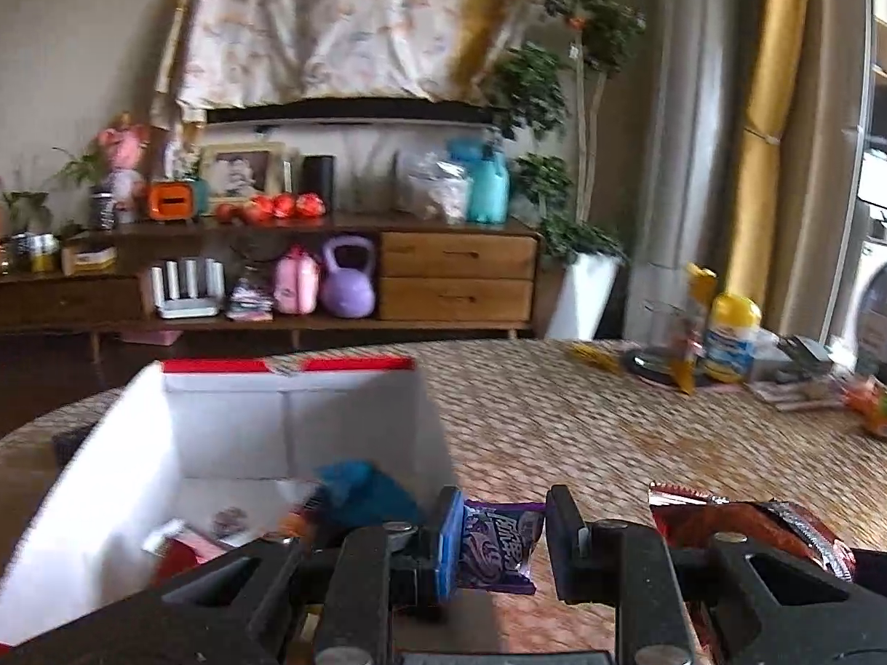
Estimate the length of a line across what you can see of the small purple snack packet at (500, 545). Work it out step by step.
Actual span ≈ 2.3 cm
Opposite edges: (495, 591), (505, 503)
Apparent span = √((505 − 495)² + (591 − 503)²) = 89 px
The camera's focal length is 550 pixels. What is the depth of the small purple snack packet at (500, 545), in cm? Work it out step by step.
Distance = focal length × actual span ÷ apparent span = 550 × 2.3 ÷ 89 = 14.2 cm
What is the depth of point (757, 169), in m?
1.54
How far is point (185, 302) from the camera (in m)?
1.64
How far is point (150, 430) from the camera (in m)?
0.33
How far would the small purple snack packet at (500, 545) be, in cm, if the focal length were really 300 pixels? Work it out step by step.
Distance = focal length × actual span ÷ apparent span = 300 × 2.3 ÷ 89 = 7.8 cm
